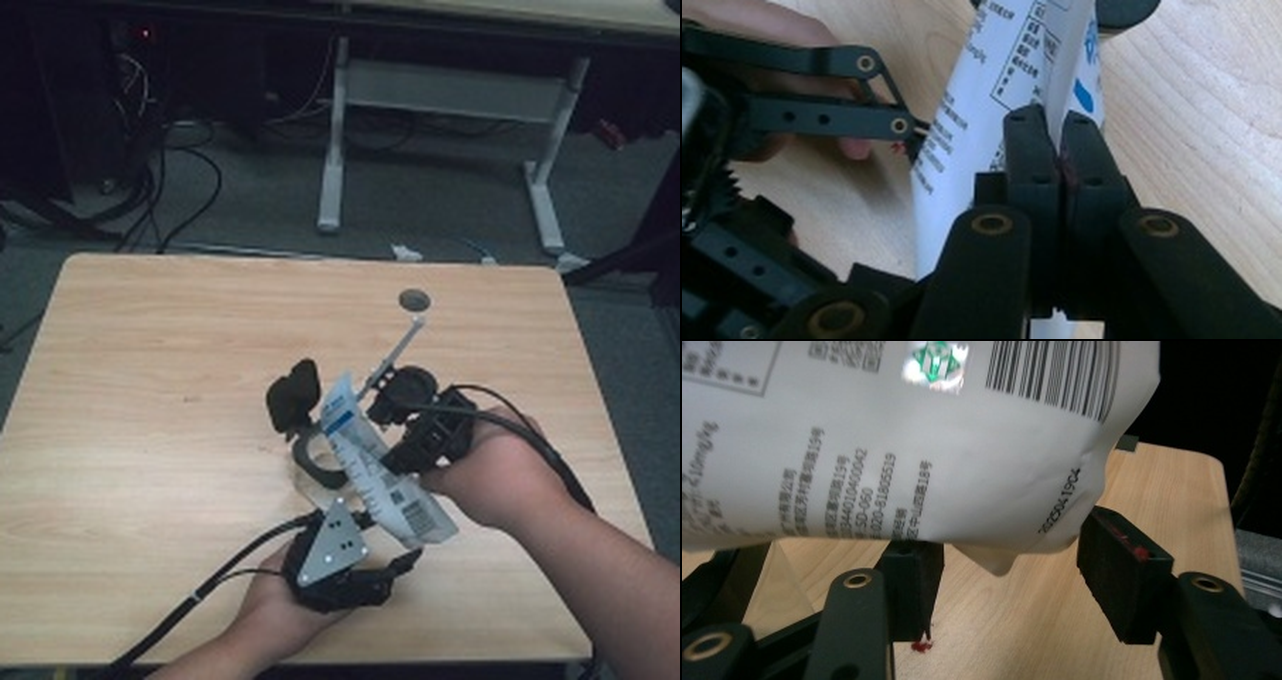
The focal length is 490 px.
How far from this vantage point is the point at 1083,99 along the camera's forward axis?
0.394ft

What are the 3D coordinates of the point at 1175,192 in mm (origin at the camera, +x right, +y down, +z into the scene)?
(103, 12, 256)

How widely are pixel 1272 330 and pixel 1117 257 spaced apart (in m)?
0.03

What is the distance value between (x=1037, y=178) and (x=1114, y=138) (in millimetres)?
183

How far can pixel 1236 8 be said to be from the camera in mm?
242

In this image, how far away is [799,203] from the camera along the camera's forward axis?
0.873 ft

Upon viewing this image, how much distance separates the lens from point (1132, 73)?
24.9 centimetres

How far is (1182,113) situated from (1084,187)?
19.7 centimetres

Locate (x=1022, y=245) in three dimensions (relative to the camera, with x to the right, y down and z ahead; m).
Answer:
(0.006, 0.010, 0.069)

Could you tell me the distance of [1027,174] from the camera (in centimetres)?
8.3

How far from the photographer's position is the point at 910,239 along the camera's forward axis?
26.5cm

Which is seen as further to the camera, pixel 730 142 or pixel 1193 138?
pixel 1193 138

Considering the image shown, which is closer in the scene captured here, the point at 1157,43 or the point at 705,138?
the point at 705,138

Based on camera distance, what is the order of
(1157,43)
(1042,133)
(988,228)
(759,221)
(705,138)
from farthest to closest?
(1157,43), (759,221), (705,138), (1042,133), (988,228)

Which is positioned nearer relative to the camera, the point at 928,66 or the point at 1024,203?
the point at 1024,203

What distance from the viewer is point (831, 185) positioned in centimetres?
26.4

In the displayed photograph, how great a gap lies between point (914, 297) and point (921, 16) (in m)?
0.21

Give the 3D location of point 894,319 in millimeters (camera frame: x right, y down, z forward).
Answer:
(-11, 19, 63)

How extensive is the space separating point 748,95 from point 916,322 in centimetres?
11.9

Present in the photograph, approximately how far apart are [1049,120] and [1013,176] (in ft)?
0.09

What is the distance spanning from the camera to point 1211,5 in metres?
0.24

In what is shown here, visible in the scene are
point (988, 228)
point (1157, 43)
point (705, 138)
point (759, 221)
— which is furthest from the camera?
point (1157, 43)

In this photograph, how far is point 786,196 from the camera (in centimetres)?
26.6
